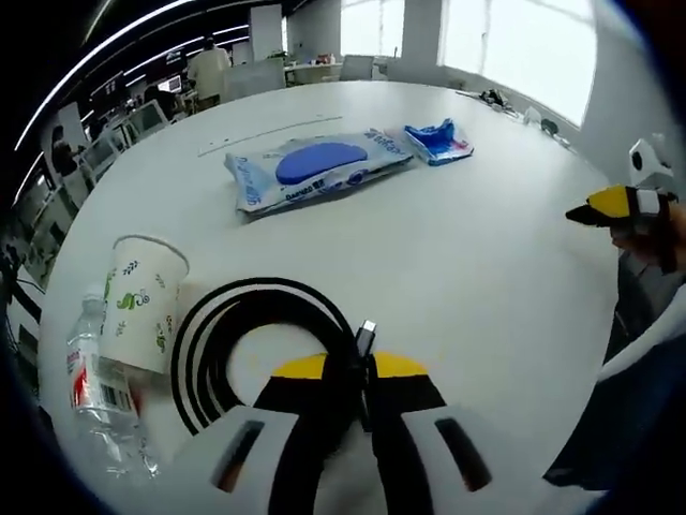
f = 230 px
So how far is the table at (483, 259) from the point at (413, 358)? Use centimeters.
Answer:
Somewhere around 11.2cm.
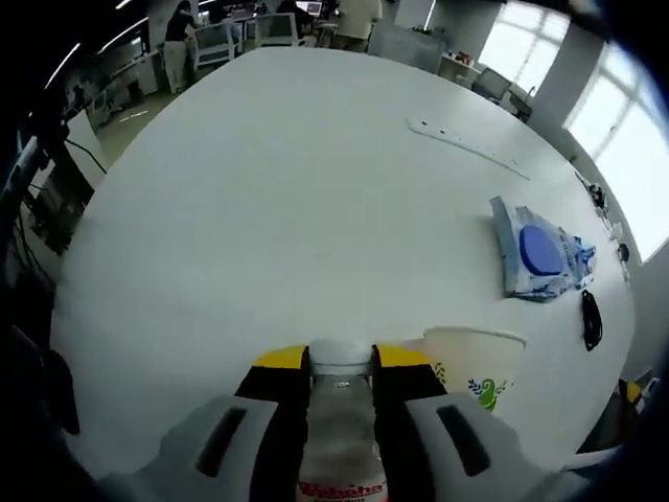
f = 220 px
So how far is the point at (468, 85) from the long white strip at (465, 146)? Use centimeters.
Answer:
Somewhere around 289.2cm.
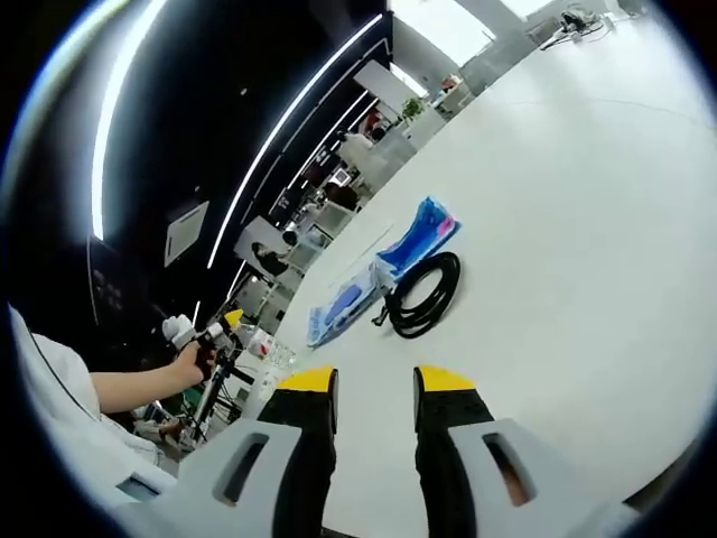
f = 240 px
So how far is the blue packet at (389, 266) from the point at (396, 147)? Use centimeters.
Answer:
Somewhere around 146.2cm.
